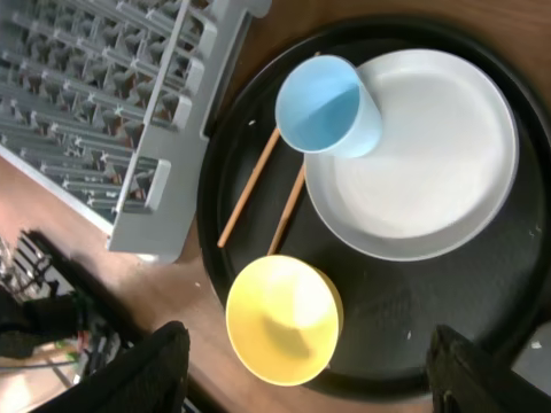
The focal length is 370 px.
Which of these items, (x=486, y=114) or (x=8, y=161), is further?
(x=8, y=161)

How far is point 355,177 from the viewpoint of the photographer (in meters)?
0.366

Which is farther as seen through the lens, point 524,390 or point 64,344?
point 64,344

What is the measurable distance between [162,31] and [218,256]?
29.9 cm

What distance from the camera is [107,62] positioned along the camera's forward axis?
551mm

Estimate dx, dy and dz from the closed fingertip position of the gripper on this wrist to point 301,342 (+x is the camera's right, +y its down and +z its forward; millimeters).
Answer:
(20, 105, 288)

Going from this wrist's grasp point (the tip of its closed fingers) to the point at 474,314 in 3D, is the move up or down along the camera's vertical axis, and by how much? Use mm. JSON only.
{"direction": "down", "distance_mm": 59}

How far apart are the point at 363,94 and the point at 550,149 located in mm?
150

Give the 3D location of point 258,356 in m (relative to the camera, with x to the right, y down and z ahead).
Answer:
(-0.015, 0.150, 0.374)

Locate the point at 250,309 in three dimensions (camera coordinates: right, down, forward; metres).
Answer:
(-0.024, 0.107, 0.390)

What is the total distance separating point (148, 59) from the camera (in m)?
0.511

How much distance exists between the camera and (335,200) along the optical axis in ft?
1.221

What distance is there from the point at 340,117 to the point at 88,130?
394 millimetres

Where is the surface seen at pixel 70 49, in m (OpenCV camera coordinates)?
(-0.314, -0.242, 0.596)

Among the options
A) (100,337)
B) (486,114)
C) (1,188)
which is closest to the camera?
(486,114)

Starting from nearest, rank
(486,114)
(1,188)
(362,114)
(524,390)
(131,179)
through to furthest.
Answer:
(524,390) < (362,114) < (486,114) < (131,179) < (1,188)

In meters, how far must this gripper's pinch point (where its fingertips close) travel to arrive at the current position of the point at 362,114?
0.219

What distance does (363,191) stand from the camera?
36.1 cm

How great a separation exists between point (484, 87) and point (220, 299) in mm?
339

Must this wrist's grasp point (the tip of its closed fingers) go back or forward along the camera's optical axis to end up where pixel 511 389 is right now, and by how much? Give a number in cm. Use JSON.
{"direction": "back", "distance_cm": 3.6}

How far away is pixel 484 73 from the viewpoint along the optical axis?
0.962ft

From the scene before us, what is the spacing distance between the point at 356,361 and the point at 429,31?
31.6 cm

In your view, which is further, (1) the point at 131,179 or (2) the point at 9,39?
(2) the point at 9,39

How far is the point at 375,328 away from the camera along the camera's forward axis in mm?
351

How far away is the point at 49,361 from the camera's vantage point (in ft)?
1.766

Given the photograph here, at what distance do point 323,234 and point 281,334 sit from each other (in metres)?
0.114

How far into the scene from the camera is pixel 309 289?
0.377 metres
